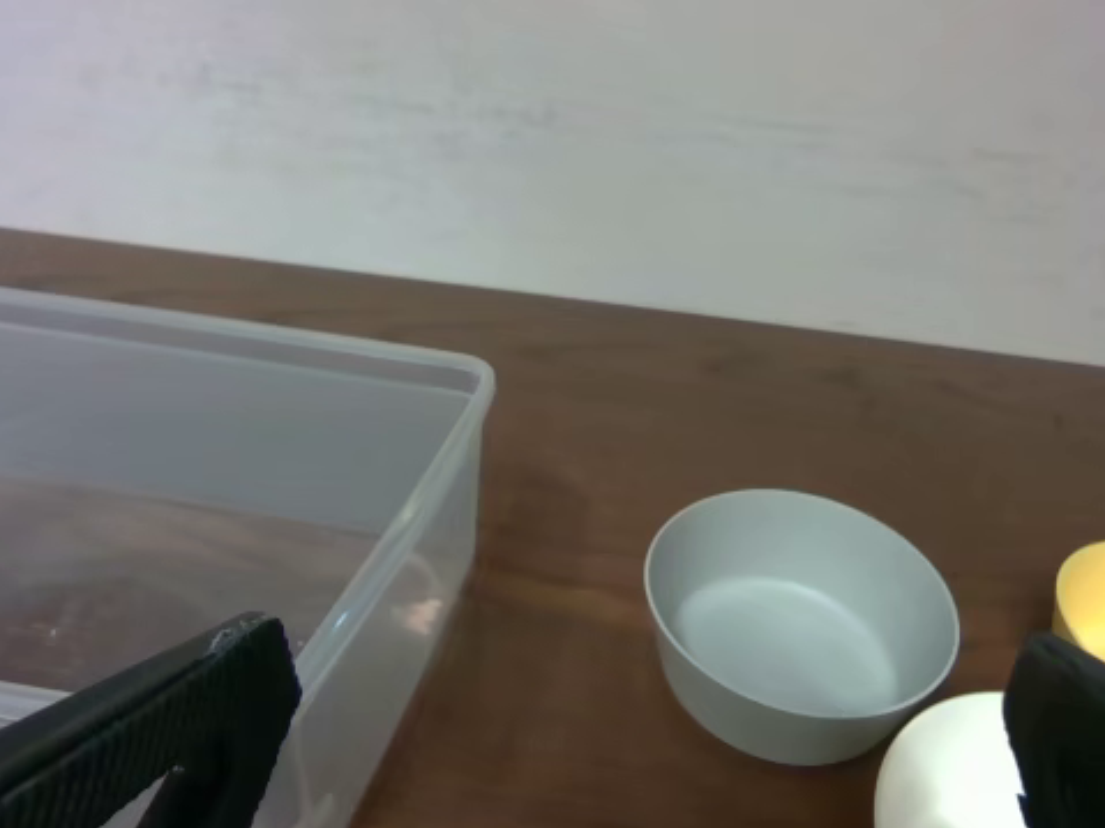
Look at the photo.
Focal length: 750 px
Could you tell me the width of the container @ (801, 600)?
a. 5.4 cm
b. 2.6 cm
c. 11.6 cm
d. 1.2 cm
c. 11.6 cm
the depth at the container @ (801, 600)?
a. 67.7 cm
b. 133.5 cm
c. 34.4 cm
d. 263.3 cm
c. 34.4 cm
